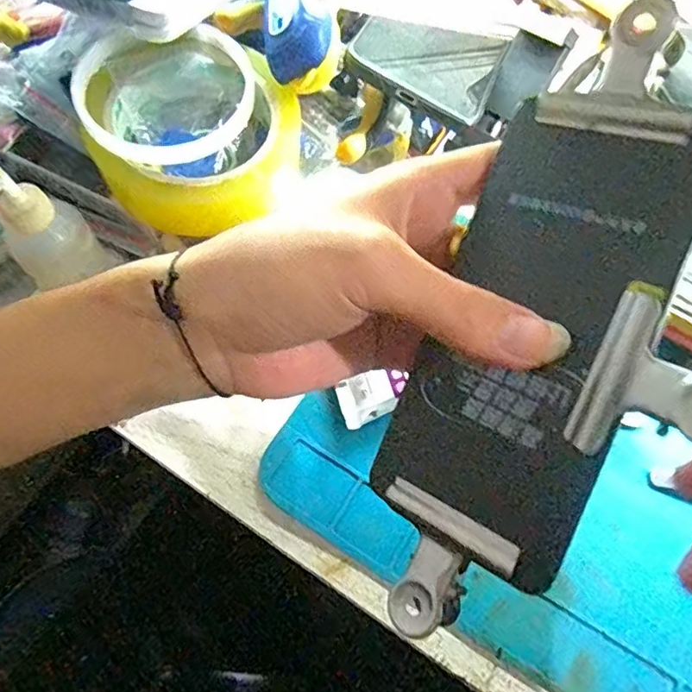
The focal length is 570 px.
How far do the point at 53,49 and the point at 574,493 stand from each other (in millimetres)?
345

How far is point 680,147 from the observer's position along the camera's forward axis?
17.1 cm

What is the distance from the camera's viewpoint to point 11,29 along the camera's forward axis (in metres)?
0.325

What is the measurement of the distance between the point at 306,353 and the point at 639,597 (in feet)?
0.616

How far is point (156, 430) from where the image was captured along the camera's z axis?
11.48 inches

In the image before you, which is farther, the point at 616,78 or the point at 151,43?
the point at 151,43

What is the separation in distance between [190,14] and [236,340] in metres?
0.184

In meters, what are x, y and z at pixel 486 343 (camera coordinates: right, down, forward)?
(0.046, -0.001, 0.186)

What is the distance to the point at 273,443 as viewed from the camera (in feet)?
0.929

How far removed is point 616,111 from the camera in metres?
0.183

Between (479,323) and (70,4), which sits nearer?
(479,323)

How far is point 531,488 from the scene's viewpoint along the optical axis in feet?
0.612

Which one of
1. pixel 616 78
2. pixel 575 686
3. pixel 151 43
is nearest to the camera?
pixel 616 78

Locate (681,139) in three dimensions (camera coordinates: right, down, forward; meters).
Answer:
(0.104, -0.064, 0.171)

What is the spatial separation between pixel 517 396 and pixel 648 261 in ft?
0.194

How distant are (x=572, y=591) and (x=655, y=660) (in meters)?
0.040

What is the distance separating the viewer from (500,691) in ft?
0.810

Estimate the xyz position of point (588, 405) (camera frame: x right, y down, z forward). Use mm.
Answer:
(76, 18, 177)

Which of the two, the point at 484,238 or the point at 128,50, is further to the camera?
the point at 128,50

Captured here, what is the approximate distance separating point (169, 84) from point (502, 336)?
0.229 m

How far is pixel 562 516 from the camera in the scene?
18.0 cm

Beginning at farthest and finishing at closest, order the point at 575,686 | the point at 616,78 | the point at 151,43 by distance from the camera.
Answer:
1. the point at 151,43
2. the point at 575,686
3. the point at 616,78

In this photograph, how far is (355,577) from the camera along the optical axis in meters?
0.263
